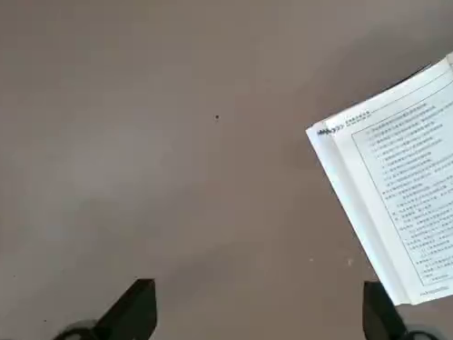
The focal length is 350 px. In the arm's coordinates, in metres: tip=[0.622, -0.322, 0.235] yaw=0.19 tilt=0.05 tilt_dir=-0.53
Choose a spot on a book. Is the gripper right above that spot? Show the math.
Book: at (447, 166)
Going straight down, the gripper lands at: (267, 182)
Gap right in the image ≈ 0.181 m
Gap up in the image ≈ 0.022 m
Image right, in the arm's axes = (cos(yaw), sin(yaw)) = (cos(0.19), sin(0.19)) = (0.982, 0.189)
Image up, in the arm's axes = (-sin(yaw), cos(yaw)) = (-0.189, 0.982)
Move = gap right × image right + gap up × image up = 0.181 × (0.982, 0.189) + 0.022 × (-0.189, 0.982) = (0.174, 0.056) m
Target = tip + move = (0.622, -0.322) + (0.174, 0.056) = (0.796, -0.266) m
Distance to move = √(0.174² + 0.056²) = 0.183 m
Lined up (within 0.02 m)? 0.183 ≥ 0.02, so no
